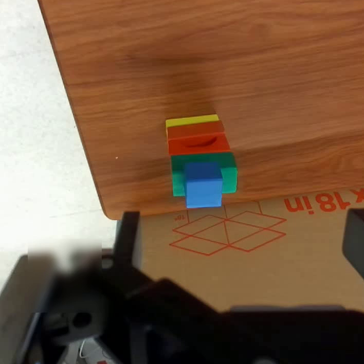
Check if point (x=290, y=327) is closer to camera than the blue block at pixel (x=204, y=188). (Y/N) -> Y
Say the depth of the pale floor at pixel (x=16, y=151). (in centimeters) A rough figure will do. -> 129 cm
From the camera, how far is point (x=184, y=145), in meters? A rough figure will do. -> 0.38 m
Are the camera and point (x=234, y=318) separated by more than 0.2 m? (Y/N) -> N
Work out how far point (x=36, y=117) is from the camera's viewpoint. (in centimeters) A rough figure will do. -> 122 cm
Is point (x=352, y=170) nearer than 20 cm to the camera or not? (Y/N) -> N
